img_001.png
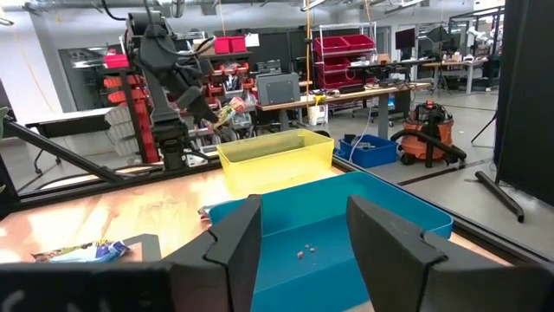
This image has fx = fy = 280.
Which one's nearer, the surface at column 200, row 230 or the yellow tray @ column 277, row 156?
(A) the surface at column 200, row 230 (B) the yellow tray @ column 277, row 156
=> (A)
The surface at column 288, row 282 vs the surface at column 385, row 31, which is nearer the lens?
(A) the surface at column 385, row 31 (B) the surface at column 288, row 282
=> (B)
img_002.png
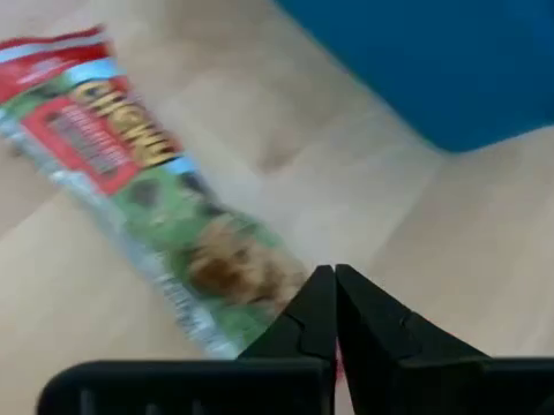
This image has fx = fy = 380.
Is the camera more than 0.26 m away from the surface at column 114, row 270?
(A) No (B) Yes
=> (A)
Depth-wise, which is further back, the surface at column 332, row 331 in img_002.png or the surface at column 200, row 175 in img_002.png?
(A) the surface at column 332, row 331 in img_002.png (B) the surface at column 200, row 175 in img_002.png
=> (B)
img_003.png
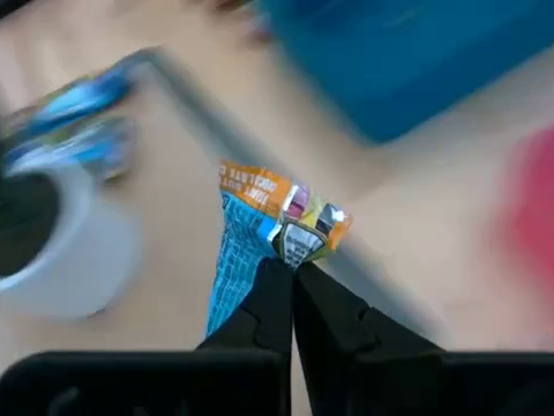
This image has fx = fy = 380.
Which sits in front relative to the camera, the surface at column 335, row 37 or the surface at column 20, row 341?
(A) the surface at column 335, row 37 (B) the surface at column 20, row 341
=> (B)
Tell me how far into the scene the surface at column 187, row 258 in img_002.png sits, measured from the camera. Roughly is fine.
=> 0.1 m
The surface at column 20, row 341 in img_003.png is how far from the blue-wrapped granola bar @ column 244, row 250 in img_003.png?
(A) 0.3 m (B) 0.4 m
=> (A)
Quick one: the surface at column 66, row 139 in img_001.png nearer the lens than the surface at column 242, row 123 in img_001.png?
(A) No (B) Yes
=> (A)
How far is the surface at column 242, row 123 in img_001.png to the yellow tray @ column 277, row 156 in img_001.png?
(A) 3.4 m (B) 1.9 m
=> (B)
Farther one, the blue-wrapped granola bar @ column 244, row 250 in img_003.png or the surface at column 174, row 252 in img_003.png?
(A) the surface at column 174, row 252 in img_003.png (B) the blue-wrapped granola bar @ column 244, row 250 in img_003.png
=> (A)
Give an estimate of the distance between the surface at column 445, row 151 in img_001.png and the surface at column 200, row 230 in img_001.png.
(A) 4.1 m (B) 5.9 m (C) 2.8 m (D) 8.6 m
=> (C)
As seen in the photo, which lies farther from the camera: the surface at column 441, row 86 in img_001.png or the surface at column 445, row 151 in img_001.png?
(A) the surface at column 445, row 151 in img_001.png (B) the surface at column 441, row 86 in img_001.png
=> (B)
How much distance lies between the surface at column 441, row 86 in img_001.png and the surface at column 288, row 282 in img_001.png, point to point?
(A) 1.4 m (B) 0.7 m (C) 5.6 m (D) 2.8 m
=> (C)
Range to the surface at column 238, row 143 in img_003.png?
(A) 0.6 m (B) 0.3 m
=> (B)
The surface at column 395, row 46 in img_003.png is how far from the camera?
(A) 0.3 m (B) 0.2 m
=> (A)
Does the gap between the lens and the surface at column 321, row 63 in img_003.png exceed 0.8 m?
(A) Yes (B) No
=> (B)
